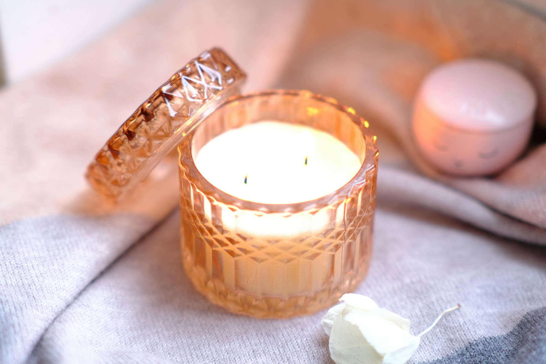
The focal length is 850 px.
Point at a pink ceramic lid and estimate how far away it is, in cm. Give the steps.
Position in the image: (478, 95)
Endpoints: (421, 88), (536, 102)
Apparent span = sqrt((536 - 421)^2 + (102 - 88)^2) = 116 px
Real span: about 6.2 cm
Distance = focal length * real span / apparent span = 850 * 6.2 / 116 = 45.4 cm
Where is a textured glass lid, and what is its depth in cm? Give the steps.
Position in the image: (163, 122)
Endpoints: (95, 188), (230, 59)
Apparent span = sqrt((230 - 95)^2 + (188 - 59)^2) = 187 px
Real span: about 8.6 cm
Distance = focal length * real span / apparent span = 850 * 8.6 / 187 = 39.1 cm
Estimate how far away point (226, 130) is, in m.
0.441
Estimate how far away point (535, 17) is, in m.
0.470
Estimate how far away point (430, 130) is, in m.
0.462
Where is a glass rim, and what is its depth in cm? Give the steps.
Position in the image: (297, 206)
Endpoints: (187, 175), (377, 150)
Apparent span = sqrt((377 - 187)^2 + (175 - 150)^2) = 192 px
Real span: about 8.5 cm
Distance = focal length * real span / apparent span = 850 * 8.5 / 192 = 37.6 cm
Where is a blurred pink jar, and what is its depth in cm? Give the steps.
Position in the image: (474, 116)
Endpoints: (418, 145), (531, 87)
Apparent span = sqrt((531 - 418)^2 + (145 - 87)^2) = 127 px
Real span: about 6.8 cm
Distance = focal length * real span / apparent span = 850 * 6.8 / 127 = 45.5 cm
